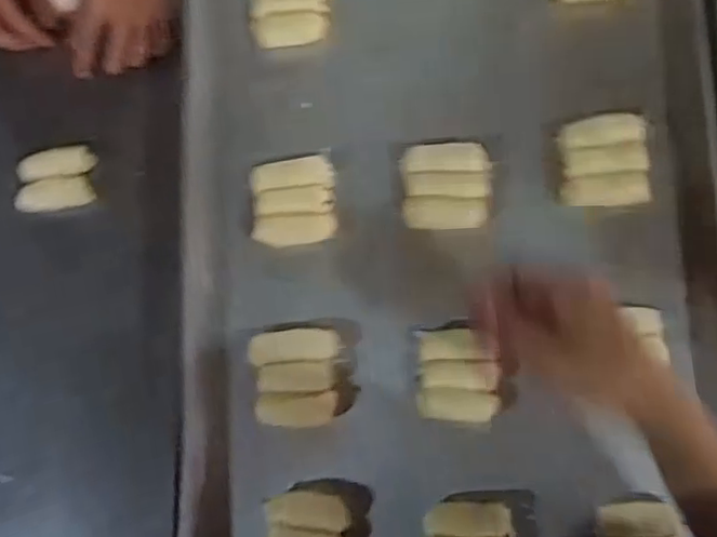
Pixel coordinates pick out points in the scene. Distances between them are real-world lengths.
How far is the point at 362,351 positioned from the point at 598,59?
0.328 metres

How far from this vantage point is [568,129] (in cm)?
62.2

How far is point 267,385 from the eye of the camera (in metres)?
0.597

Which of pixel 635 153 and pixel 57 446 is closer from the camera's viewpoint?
pixel 635 153

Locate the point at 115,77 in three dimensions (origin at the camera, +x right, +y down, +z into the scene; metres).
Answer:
(-0.247, -0.194, 0.717)

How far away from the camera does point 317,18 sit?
0.668 m

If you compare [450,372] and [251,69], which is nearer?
[450,372]

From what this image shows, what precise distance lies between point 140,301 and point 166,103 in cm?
20.6

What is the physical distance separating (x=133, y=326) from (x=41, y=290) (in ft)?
0.323

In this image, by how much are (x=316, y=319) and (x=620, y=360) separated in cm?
26.4

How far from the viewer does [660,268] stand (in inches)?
24.76

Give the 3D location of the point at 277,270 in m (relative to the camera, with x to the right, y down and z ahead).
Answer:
(-0.072, 0.002, 0.627)

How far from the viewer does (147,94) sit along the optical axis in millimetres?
720

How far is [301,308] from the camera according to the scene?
619 mm

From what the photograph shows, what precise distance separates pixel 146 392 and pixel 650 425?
459mm

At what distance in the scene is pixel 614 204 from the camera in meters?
0.606

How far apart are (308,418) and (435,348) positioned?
12.4 centimetres

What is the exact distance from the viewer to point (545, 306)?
0.457m

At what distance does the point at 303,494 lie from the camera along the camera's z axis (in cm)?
57.7

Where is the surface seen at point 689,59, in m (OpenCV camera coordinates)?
(0.284, -0.179, 0.617)
